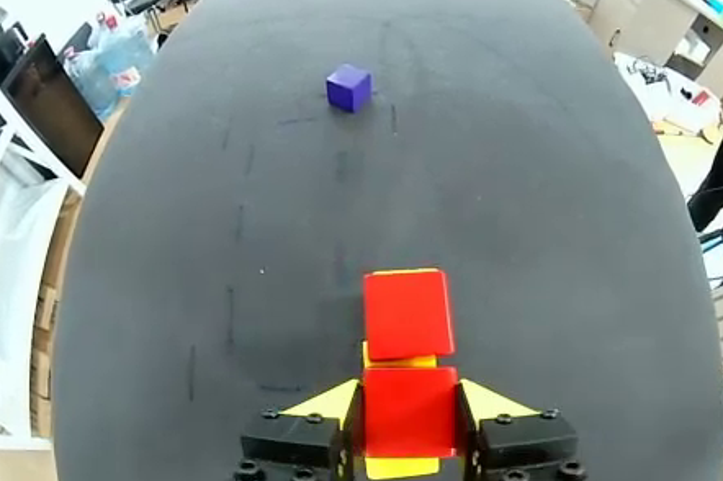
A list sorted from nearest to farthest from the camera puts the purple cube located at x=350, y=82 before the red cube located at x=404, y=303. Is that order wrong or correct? wrong
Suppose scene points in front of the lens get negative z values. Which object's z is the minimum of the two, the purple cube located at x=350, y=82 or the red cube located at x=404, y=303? the purple cube
